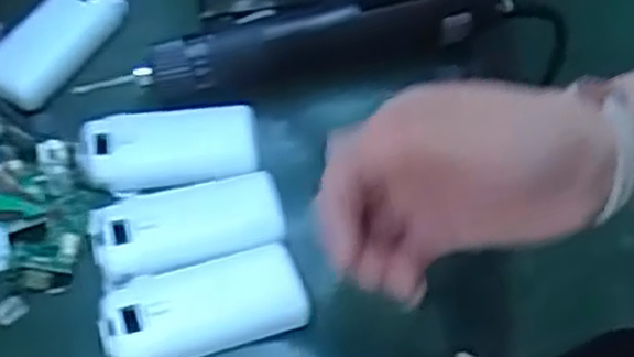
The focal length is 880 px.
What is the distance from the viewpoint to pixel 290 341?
0.418 meters

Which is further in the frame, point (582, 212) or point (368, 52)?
point (368, 52)

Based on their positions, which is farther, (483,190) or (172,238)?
(172,238)

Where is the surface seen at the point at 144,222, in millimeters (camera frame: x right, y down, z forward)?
(-86, 22, 439)

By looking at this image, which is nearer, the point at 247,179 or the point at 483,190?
the point at 483,190

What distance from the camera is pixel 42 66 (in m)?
0.490

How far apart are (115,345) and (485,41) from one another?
0.899 feet

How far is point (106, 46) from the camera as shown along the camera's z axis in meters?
0.510

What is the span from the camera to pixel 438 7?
0.497 metres

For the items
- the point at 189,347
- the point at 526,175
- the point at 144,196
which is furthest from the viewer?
the point at 144,196

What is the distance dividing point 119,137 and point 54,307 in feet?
0.322

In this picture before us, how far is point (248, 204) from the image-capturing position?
45.3 cm

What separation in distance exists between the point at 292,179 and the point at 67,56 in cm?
15.2

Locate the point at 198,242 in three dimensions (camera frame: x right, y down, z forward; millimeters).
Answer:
(-59, 32, 435)

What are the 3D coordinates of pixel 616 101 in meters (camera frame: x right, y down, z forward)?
(0.127, -0.032, 0.383)

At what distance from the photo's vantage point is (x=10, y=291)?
418mm

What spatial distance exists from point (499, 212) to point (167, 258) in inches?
6.36

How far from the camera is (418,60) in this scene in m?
0.507

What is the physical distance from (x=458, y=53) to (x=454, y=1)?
3.0 cm

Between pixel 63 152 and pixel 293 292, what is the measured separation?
0.477 ft

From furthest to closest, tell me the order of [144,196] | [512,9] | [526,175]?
1. [512,9]
2. [144,196]
3. [526,175]

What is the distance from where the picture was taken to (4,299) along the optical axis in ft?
1.370

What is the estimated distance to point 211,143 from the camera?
1.555 feet
